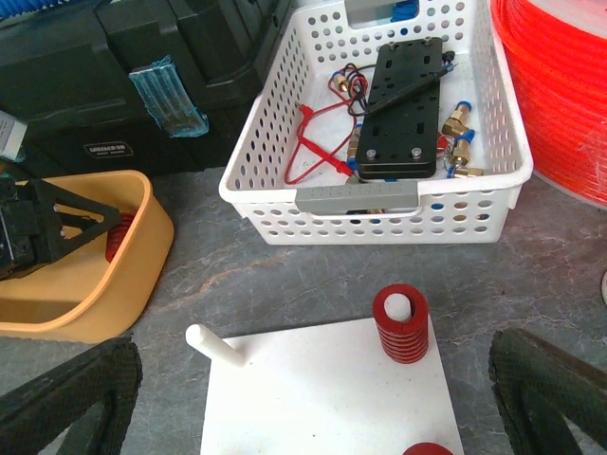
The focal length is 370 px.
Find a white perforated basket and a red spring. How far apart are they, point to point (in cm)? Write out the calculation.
White perforated basket: at (458, 210), depth: about 24.3 cm
Red spring: at (112, 237), depth: about 36.2 cm
Difference across the image: about 29.1 cm
Depth difference = 36.2 - 24.3 = 11.9 cm
Total distance = sqrt(difference across the image^2 + depth difference^2) = sqrt(29.1^2 + 11.9^2) = 31.4 cm
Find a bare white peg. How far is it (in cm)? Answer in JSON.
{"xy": [201, 338], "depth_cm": 21.8}
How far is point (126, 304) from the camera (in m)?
0.302
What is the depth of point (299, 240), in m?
0.314
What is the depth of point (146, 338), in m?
0.312
